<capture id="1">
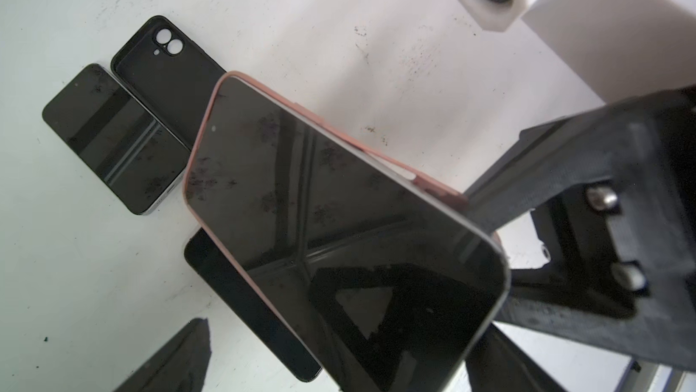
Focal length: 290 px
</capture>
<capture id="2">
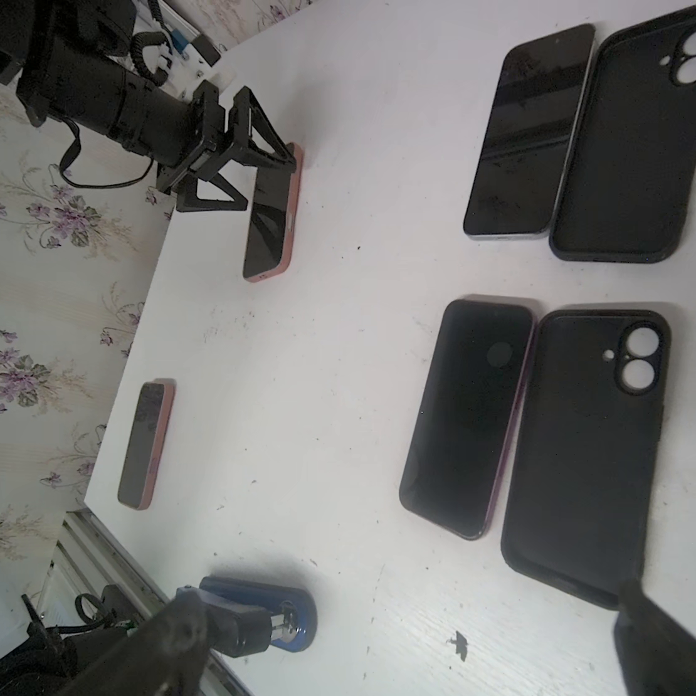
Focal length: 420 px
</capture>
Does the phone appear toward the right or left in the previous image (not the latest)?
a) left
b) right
a
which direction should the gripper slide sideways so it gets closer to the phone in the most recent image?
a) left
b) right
b
